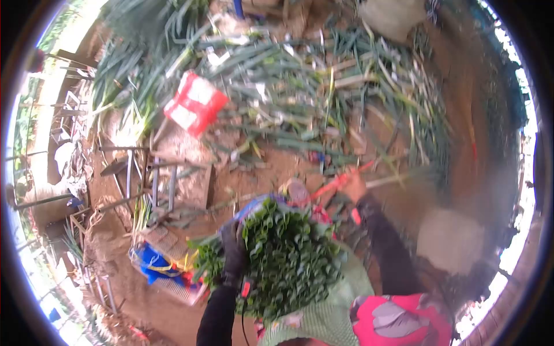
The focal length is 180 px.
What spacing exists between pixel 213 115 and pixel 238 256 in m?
0.64

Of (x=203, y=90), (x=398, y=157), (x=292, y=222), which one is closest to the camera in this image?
(x=292, y=222)

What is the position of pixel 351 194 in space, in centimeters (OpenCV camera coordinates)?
(23.4, 6.8, 51.3)

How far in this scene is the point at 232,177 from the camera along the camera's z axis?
3.550 feet

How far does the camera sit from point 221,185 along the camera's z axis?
1072 mm

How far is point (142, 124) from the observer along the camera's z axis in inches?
35.21

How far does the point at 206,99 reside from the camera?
0.76 meters

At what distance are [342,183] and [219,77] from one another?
92.0 cm

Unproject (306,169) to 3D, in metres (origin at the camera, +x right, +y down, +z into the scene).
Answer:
(0.184, -0.015, 1.066)

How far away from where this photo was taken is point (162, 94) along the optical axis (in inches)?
34.43

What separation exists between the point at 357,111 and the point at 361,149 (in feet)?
0.84

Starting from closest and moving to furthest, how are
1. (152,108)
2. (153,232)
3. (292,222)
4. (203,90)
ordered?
(292,222) < (203,90) < (152,108) < (153,232)

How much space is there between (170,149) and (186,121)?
0.38 m

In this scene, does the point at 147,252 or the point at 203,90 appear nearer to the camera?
the point at 203,90

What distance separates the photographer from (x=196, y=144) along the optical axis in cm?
105.0

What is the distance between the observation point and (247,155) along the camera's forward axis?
1051 mm

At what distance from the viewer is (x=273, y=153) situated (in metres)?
1.07

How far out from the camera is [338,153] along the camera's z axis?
1.08m

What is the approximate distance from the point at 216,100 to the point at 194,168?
1.640 feet

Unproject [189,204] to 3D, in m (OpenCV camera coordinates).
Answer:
(-0.582, 0.215, 1.076)

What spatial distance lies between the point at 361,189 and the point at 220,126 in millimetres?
865

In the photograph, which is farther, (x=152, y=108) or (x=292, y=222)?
(x=152, y=108)
